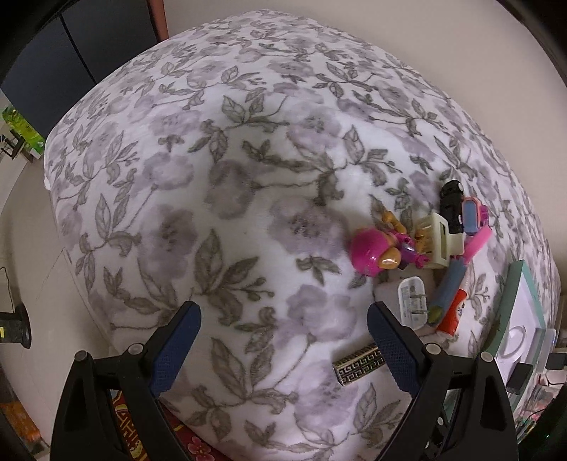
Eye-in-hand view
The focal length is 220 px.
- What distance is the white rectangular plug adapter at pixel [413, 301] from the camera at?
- around 5.7 inches
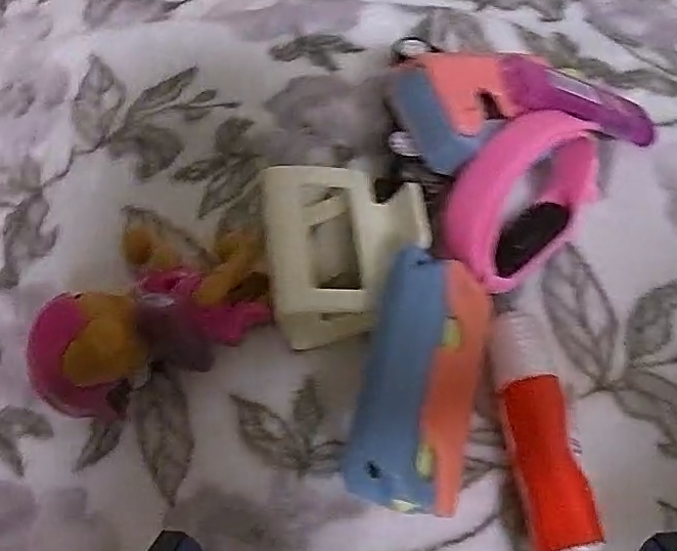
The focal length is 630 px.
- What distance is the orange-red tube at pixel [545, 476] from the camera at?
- around 6.2 inches
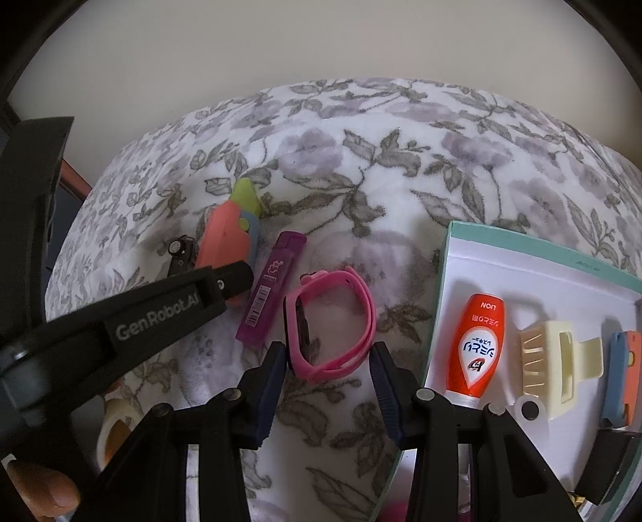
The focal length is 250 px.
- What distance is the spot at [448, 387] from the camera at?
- around 4.1 inches
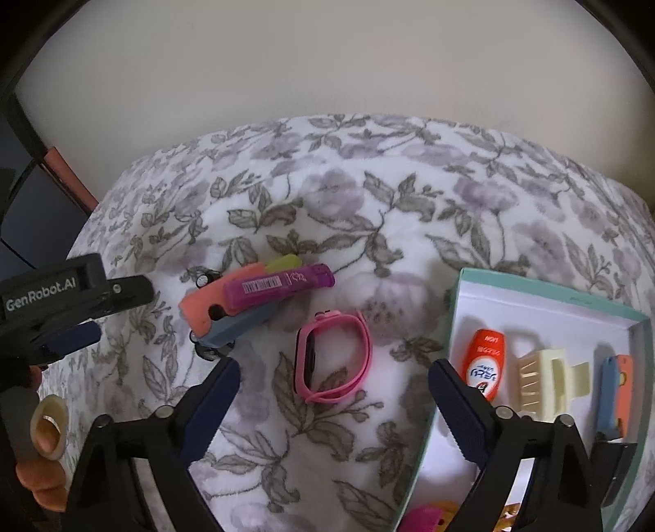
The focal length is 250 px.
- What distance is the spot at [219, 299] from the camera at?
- around 6.3 inches
